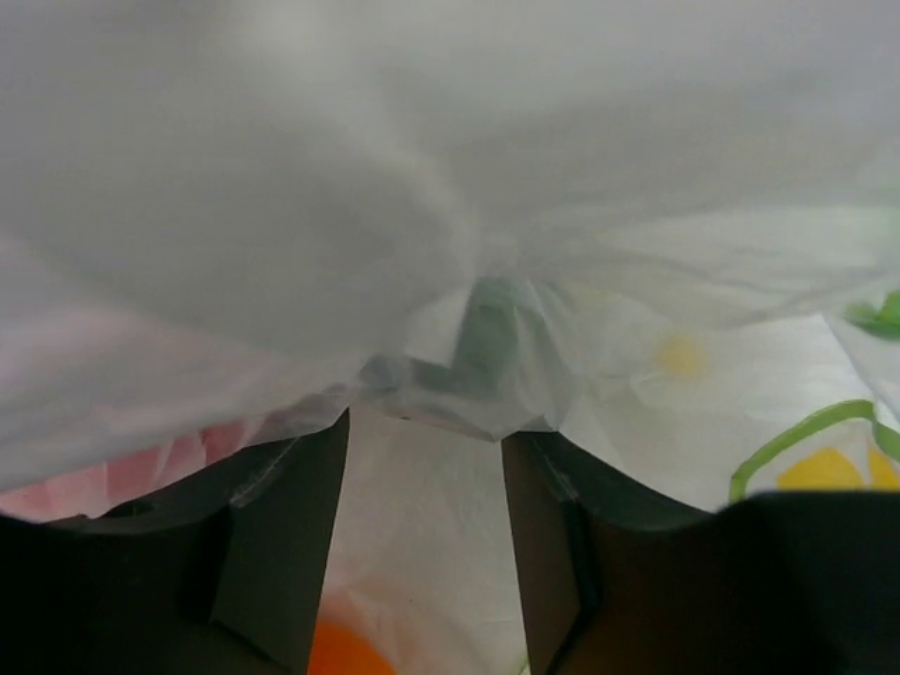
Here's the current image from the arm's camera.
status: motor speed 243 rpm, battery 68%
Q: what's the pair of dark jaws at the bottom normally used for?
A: gripping and holding things
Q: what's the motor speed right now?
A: 243 rpm
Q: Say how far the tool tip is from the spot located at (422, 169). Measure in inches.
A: 3.3 inches
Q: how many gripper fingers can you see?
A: two
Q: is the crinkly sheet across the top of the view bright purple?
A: no, it's whitish grey
